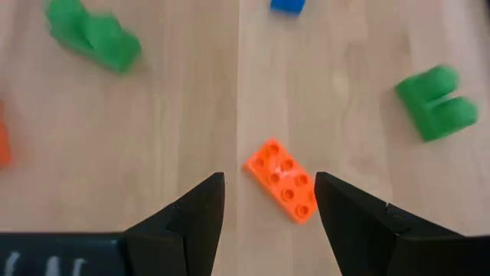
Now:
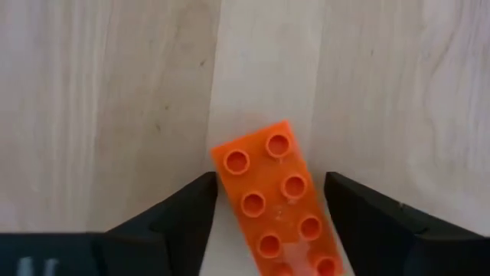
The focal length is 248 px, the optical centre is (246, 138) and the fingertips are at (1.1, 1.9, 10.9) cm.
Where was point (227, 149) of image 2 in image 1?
[253, 159]
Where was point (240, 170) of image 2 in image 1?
[262, 165]
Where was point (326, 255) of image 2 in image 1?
[305, 204]
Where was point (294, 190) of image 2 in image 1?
[286, 166]
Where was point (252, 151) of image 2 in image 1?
[264, 157]
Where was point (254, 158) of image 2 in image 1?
[266, 159]
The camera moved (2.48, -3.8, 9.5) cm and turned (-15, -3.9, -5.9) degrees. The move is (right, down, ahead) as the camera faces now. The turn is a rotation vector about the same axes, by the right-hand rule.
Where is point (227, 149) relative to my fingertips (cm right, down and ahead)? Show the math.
Match in image 1: (253, 159)
Lens distortion: small
Without the rotation = (253, 159) rotated by (15, 3.9, 5.9) degrees = (271, 95)
Disparity in y = 95 - 149 = -54 px
Pixels from centre = 95 - 138 = -43 px
Depth = (focal length * move down - pixels from centre * move ahead) / disparity = (248 * (-3.8) - (-43) * 9.5) / (-54) = (-942.4 - (-408.5)) / (-54) = -533.9 / (-54) = 9.9 cm
Right of the camera = (x - centre x) * depth / focal length = (227 - 246) * 9.9 / 248 = -0.8 cm
Down from the camera = (y - centre y) * depth / focal length = (149 - 138) * 9.9 / 248 = 0.4 cm
Offset = (right, down, depth) - fingertips = (-0.8, 0.4, 9.9) - (1.1, 1.9, 10.9) = (-1.9, -1.5, -1.0) cm
If I closed now, would that point be between the fingertips? maybe
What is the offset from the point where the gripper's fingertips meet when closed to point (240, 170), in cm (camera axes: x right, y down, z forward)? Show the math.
Match in image 1: (262, 165)
Lens distortion: small
Without the rotation = (262, 165) rotated by (15, 3.9, 5.9) degrees = (280, 102)
Disparity in y = 102 - 170 = -68 px
Pixels from centre = 102 - 138 = -36 px
Depth = (focal length * move down - pixels from centre * move ahead) / disparity = (248 * (-3.8) - (-36) * 9.5) / (-68) = (-942.4 - (-342)) / (-68) = -600.4 / (-68) = 8.8 cm
Right of the camera = (x - centre x) * depth / focal length = (240 - 246) * 8.8 / 248 = -0.2 cm
Down from the camera = (y - centre y) * depth / focal length = (170 - 138) * 8.8 / 248 = 1.1 cm
Offset = (right, down, depth) - fingertips = (-0.2, 1.1, 8.8) - (1.1, 1.9, 10.9) = (-1.3, -0.8, -2.1) cm
If I closed now, would that point be between the fingertips? maybe
